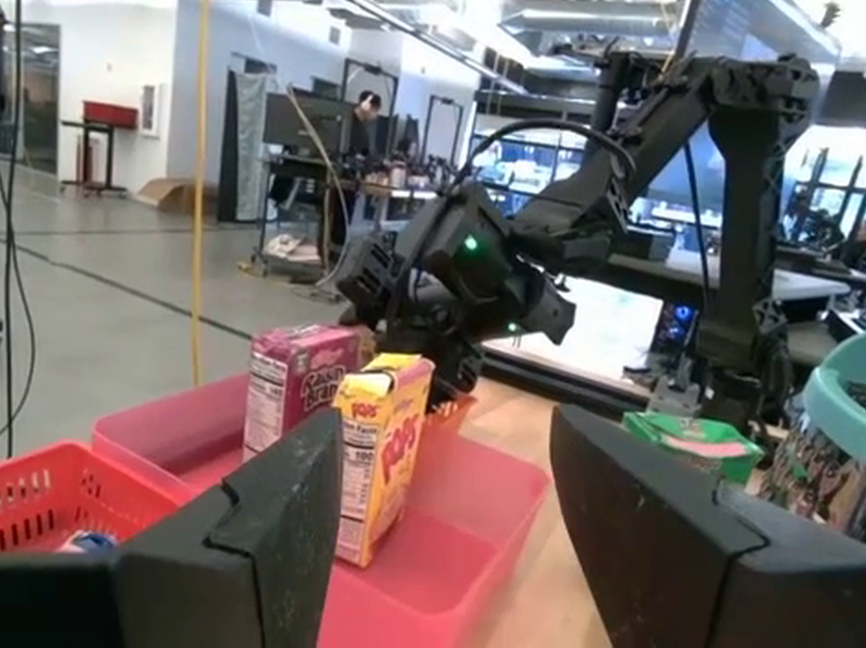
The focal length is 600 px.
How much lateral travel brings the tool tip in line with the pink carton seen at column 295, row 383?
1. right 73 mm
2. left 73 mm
2
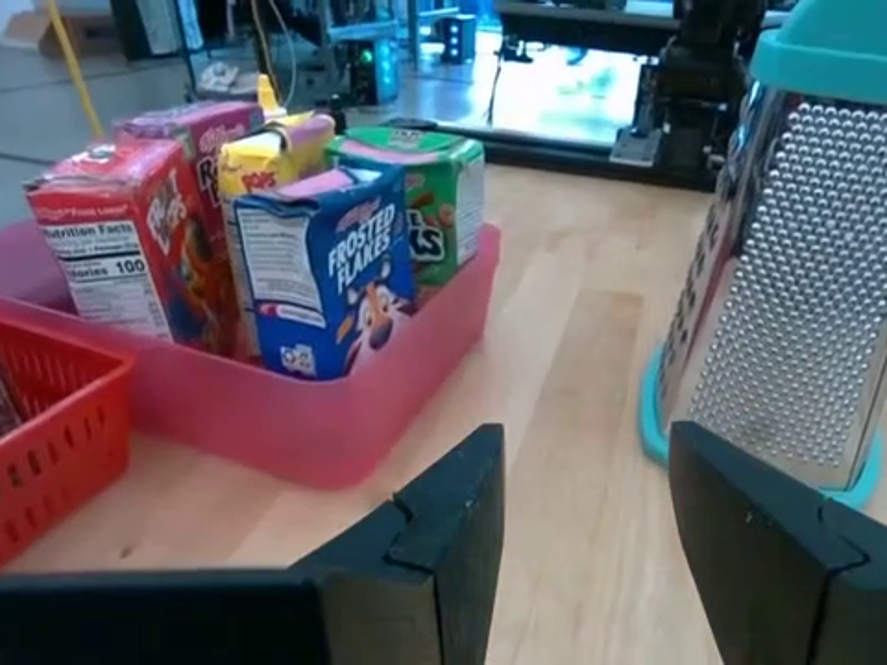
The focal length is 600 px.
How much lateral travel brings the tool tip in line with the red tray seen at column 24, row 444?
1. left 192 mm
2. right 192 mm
1
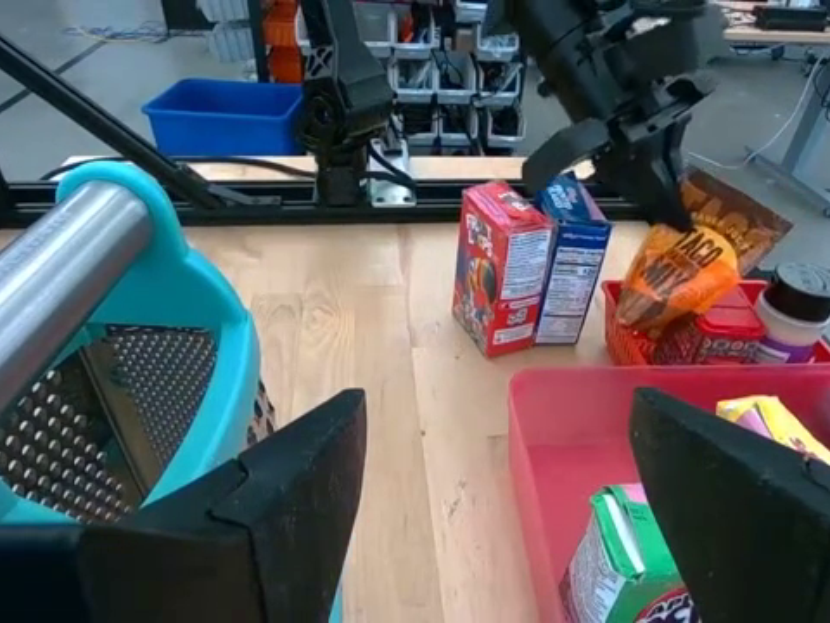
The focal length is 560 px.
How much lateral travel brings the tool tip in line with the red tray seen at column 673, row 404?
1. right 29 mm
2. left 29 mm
1
